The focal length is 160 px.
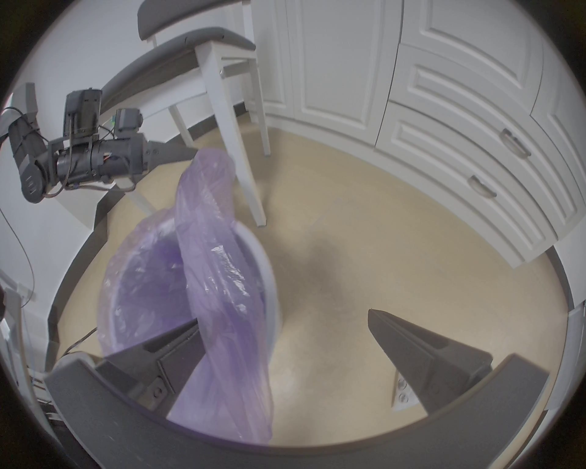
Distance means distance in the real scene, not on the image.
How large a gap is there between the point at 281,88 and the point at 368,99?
40.7 centimetres

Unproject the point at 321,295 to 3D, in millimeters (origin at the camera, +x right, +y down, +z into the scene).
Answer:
(67, 141, 352)

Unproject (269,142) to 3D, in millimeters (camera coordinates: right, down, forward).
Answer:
(-115, -459, 714)

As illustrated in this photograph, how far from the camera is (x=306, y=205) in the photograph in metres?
0.491

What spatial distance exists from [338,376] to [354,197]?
19.50 inches

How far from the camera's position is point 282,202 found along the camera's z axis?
0.502 meters

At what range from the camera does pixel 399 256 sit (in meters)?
0.384

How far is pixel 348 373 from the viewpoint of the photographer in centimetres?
25.6

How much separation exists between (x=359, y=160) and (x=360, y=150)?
41mm

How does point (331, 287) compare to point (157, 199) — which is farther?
point (157, 199)

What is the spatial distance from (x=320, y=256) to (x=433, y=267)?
0.333 meters

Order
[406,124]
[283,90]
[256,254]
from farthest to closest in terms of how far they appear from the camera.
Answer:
[283,90] → [406,124] → [256,254]

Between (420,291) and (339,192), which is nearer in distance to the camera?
(420,291)

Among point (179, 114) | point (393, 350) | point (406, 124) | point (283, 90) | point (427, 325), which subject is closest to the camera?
point (393, 350)

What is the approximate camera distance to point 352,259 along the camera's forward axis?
1.283 feet

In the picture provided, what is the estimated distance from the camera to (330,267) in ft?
1.264

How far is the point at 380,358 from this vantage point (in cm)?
26.4

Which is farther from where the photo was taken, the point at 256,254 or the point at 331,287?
the point at 331,287

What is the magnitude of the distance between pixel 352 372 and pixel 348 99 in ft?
2.600

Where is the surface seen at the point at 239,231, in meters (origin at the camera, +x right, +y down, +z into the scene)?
(-0.057, -0.004, 0.161)

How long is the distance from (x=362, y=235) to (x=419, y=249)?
184 millimetres

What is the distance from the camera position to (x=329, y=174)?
22.18 inches

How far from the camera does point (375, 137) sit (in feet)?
1.585
